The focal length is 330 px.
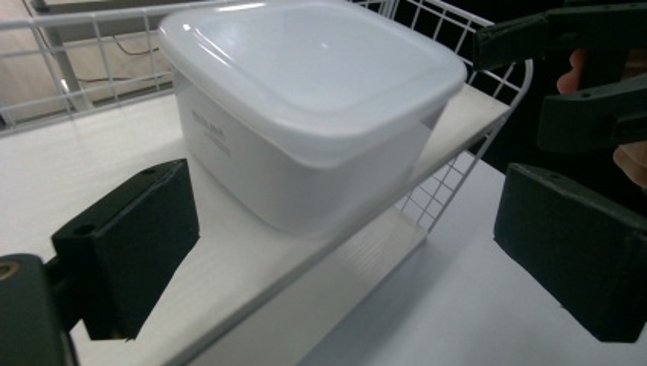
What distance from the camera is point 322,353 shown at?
1.027 feet

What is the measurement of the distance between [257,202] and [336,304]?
215mm

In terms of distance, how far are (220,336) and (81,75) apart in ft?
6.411

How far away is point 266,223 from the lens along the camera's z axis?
6.25 inches

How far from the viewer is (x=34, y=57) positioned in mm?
1628

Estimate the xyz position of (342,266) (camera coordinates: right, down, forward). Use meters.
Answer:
(0.021, 0.091, 0.365)

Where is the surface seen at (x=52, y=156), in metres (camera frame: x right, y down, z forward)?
(-0.141, -0.014, 0.170)

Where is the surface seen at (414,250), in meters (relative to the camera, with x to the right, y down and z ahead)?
(0.112, 0.084, 0.409)

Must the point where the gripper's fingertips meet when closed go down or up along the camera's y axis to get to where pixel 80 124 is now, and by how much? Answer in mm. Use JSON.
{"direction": "up", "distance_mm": 36}

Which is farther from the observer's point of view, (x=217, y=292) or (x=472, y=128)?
(x=472, y=128)

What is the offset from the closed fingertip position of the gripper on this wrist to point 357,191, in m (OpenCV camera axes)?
(0.007, 0.002, 0.054)

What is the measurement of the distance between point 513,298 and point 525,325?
32 mm

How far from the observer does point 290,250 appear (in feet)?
0.491

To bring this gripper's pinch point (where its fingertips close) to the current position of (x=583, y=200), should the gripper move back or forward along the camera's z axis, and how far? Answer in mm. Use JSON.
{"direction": "back", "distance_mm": 42}

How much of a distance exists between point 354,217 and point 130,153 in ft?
0.418

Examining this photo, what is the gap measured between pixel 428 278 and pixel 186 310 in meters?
0.325

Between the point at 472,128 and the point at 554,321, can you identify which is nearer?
the point at 472,128

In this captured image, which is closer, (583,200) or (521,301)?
(583,200)

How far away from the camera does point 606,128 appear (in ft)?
0.403

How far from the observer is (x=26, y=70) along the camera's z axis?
1543 mm

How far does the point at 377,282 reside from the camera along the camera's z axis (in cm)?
35.9

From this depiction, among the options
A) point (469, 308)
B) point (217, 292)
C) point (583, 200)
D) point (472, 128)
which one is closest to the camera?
point (583, 200)

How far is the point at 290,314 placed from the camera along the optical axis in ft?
1.047

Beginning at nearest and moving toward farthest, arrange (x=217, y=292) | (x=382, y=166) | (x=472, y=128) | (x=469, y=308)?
(x=217, y=292) < (x=382, y=166) < (x=472, y=128) < (x=469, y=308)

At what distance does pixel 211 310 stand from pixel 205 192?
2.48 inches

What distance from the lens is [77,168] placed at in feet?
0.550

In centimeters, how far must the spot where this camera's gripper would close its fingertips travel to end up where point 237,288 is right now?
6.4
